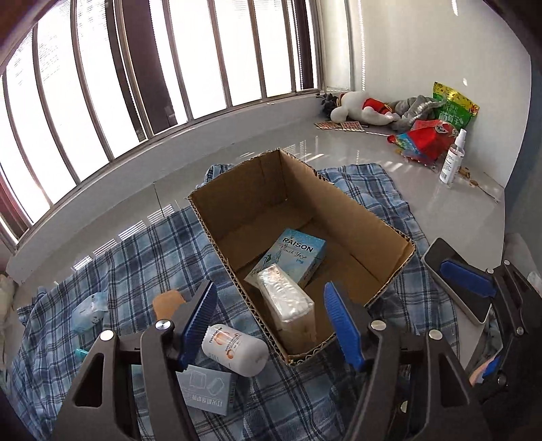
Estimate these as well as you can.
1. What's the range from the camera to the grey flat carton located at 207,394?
Looks like 14.4 centimetres.
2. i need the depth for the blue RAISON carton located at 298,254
Estimated at 22.9 centimetres.
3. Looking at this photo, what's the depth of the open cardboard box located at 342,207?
About 20.5 centimetres from the camera.
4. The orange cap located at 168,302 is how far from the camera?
Around 21.5 centimetres.
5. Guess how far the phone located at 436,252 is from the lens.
Roughly 22.3 centimetres.
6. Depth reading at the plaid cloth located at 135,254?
Depth: 29.3 centimetres.
